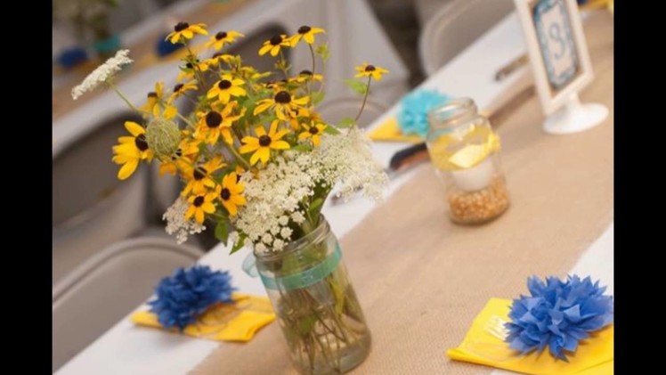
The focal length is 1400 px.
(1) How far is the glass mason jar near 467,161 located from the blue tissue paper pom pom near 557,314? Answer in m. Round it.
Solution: 0.4 m
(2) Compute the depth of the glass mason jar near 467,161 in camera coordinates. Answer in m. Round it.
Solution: 1.7 m
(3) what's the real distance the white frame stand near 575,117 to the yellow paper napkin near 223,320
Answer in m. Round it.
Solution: 0.5 m
